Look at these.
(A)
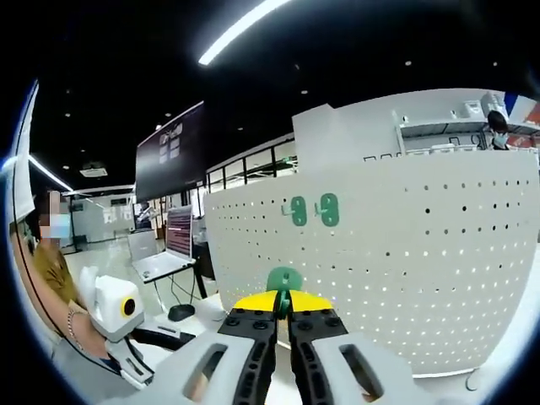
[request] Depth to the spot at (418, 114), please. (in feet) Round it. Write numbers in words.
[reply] six feet
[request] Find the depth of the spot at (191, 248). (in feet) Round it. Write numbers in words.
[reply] two feet
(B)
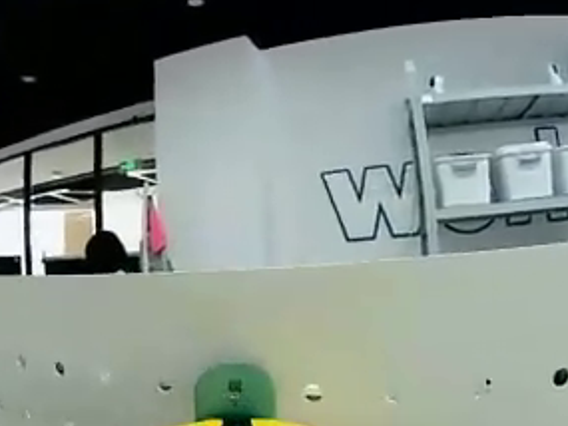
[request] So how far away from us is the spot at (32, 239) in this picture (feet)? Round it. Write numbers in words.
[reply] twelve feet
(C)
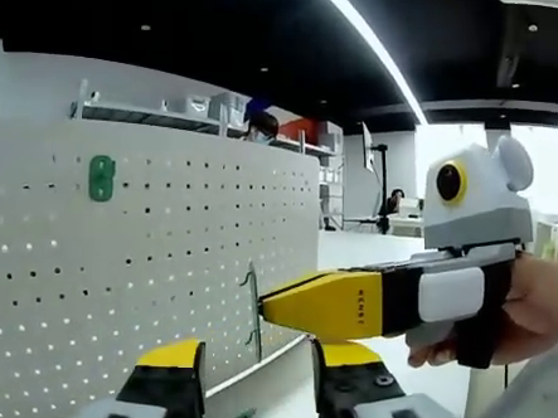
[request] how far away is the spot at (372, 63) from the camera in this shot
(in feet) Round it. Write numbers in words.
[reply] ten feet
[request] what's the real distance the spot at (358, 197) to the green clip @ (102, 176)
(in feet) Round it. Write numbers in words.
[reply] eighteen feet
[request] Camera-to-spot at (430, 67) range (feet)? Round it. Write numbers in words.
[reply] ten feet
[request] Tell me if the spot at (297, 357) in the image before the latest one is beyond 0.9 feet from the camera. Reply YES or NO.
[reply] NO
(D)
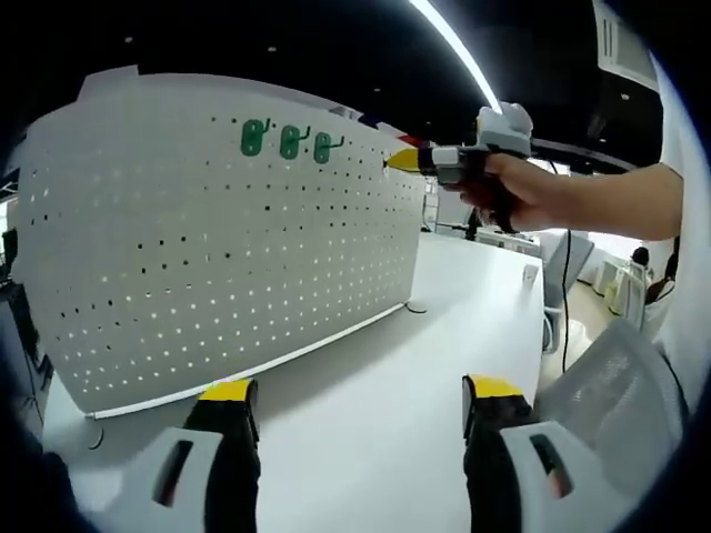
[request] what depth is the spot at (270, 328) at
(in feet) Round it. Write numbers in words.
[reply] one foot
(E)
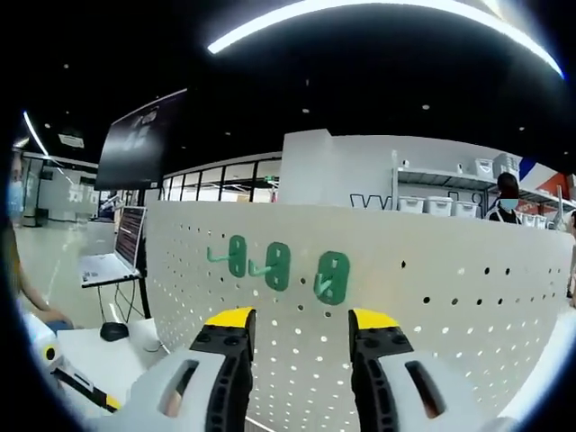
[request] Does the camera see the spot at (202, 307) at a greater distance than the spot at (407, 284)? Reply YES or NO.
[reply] YES
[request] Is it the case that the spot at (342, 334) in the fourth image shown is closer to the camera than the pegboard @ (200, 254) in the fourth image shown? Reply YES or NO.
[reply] NO
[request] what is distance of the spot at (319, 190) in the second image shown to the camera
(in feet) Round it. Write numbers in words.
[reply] nine feet
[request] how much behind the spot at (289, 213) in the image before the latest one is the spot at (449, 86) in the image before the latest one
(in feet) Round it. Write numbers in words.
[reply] seven feet
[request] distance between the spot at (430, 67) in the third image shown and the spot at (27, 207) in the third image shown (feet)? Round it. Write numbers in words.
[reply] fourteen feet
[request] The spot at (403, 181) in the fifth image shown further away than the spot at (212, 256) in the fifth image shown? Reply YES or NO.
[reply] YES
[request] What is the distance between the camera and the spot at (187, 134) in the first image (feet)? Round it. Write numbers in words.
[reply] two feet
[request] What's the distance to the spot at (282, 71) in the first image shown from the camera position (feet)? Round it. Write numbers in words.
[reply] six feet
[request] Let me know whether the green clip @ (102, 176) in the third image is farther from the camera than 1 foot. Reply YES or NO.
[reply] NO
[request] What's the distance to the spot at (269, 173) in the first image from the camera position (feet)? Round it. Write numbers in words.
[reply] fourteen feet
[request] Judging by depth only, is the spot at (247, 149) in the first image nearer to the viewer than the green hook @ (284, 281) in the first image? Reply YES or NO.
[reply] NO
